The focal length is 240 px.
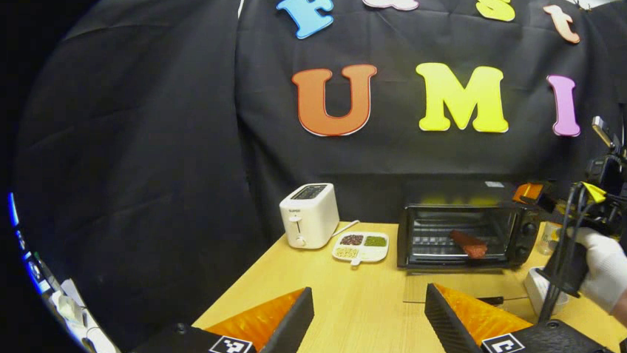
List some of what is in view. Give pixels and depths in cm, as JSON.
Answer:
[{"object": "black electric oven", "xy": [463, 234], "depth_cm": 49.4}, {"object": "white toaster", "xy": [309, 215], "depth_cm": 60.9}]

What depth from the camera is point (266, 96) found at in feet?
2.674

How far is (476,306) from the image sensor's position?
8.3 cm

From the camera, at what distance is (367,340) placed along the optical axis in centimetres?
30.1

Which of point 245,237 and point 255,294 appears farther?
point 245,237

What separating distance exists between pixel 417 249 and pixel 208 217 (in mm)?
674

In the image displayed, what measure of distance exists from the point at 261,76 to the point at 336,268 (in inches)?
30.25

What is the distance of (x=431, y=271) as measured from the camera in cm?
45.2

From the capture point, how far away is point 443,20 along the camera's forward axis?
1.920 ft

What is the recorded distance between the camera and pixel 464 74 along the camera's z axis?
0.616 meters

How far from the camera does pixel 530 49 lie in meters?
0.468

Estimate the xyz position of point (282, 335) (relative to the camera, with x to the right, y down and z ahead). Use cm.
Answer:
(-2.0, 8.2, 8.7)

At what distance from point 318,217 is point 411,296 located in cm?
32.9

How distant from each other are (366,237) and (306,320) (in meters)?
0.547

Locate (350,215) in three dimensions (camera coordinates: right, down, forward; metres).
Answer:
(0.134, 0.163, 0.846)

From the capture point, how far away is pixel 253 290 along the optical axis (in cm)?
47.7

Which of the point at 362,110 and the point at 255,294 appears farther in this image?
the point at 362,110

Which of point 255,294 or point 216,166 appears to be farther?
point 216,166
